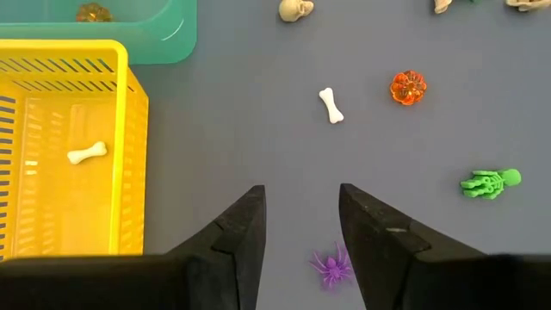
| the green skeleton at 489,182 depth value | 0.185 m |
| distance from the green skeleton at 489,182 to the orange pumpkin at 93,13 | 0.294 m |
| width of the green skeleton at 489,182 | 0.019 m |
